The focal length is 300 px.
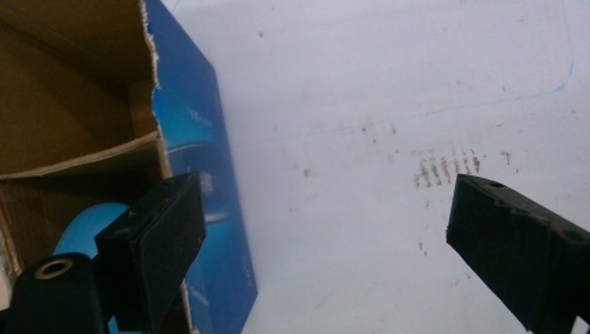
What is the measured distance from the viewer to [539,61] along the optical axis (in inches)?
12.55

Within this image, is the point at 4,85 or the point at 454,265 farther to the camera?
the point at 454,265

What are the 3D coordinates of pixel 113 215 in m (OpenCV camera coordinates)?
(-0.103, 0.027, 0.170)

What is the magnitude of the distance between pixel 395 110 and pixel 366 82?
43 mm

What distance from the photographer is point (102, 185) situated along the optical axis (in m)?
0.250

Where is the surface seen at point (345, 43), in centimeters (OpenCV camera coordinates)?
(5.4, -13.2, 32.2)

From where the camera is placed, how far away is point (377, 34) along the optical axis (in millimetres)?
322

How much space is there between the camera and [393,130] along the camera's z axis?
1.054 feet

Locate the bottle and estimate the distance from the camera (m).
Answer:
[84,226], 0.168 m

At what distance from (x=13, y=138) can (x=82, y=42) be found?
8.9cm

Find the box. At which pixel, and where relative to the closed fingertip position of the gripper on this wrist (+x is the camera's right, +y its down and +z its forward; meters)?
[202,160], offset (-0.078, -0.012, 0.109)

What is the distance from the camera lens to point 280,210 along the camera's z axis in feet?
1.060

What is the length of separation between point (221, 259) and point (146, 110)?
0.628 ft

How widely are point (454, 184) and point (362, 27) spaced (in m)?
0.194

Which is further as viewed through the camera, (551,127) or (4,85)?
(551,127)

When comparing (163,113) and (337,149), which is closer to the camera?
(163,113)

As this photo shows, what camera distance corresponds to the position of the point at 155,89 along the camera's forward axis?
0.163m

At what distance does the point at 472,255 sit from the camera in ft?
0.285

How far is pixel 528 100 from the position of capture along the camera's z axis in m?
0.319
